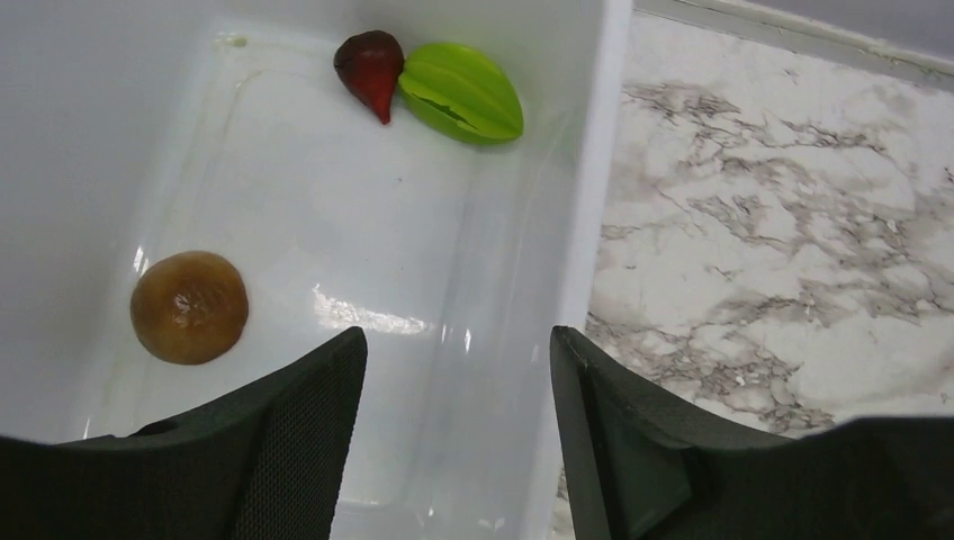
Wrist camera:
Operator: What does the green fruit measure across? Answer in a sentence.
Robot: The green fruit is approximately 0.063m in width.
Operator: What's your best estimate of how long the green fruit is? Answer in a sentence.
Robot: Along its longest axis, the green fruit measures 0.095m.
Operator: The green fruit — depth? Answer in a sentence.
Robot: Seen from the camera, the green fruit lies at a depth of 0.347m.
